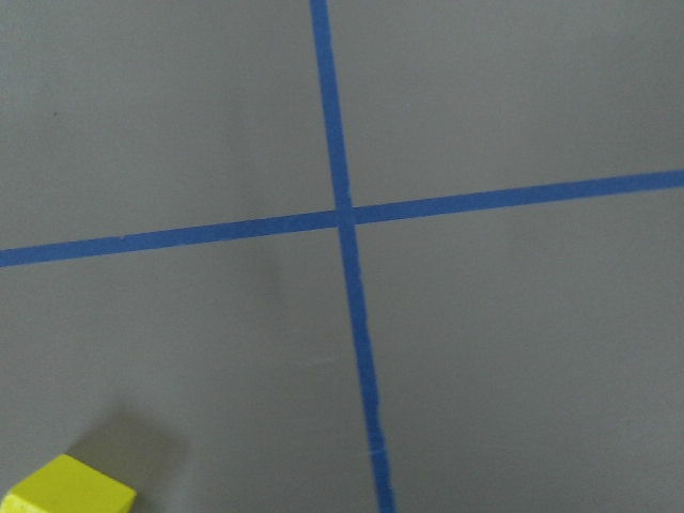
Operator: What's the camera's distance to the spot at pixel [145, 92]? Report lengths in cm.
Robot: Its depth is about 29.4 cm.
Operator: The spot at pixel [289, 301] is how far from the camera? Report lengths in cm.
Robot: It's 29.2 cm away.
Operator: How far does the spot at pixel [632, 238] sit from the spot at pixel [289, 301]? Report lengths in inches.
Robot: Estimated: 7.9 in.
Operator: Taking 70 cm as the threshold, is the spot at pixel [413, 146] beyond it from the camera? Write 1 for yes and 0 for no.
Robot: 0
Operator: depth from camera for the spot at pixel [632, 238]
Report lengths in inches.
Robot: Approximately 11.1 in.
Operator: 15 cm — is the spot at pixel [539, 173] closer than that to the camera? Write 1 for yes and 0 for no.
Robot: 0
